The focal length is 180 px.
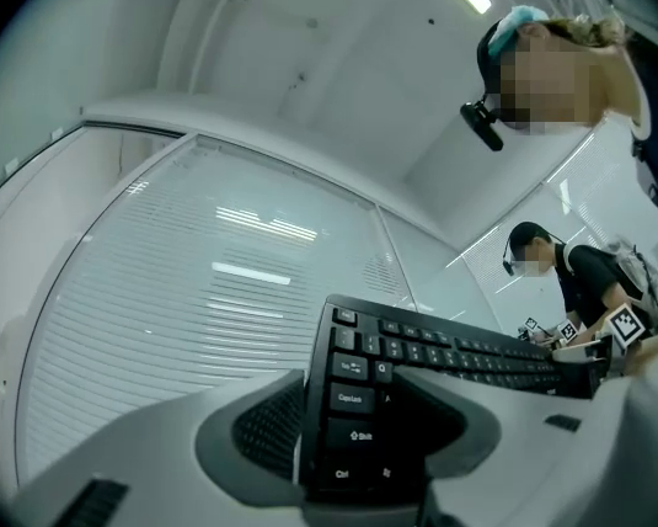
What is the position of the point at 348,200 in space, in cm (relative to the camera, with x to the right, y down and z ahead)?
(12.8, -43.1, 123.0)

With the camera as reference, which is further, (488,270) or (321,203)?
(488,270)

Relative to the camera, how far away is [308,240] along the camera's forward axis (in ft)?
2.452

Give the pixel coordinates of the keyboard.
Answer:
[444,355]

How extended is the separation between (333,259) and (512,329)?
171.3 cm

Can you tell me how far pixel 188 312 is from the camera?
0.375 m

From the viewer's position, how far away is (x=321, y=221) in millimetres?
895

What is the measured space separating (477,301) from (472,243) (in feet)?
2.397

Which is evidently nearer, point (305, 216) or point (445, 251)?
point (305, 216)

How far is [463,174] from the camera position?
1781 millimetres

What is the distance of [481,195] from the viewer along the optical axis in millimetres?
1600

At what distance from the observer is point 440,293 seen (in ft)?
3.206

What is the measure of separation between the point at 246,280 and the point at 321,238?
38.7 centimetres

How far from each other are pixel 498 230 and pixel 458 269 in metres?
0.665

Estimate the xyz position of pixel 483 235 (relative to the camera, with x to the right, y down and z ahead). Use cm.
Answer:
(158.6, -32.3, 154.7)

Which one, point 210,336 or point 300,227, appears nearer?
point 210,336

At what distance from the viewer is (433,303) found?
86.9cm

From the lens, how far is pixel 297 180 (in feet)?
3.528
